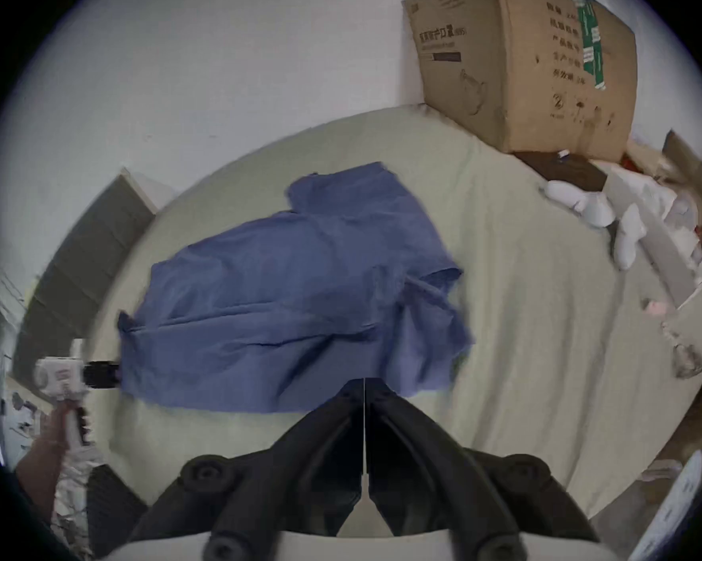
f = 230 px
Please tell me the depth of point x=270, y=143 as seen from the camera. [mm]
855 mm

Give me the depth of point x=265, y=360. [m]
0.219 m

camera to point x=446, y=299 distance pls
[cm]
21.4 cm

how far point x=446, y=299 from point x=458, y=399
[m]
0.099 m

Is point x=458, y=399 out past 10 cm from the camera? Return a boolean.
True

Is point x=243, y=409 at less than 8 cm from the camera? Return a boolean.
False

